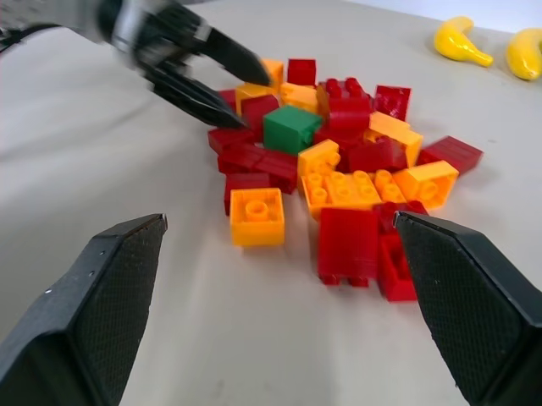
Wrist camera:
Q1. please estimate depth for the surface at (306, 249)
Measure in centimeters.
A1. 20.7 cm

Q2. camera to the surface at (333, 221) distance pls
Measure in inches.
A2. 7.3 in

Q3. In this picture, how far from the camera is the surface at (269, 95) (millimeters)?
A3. 301 mm

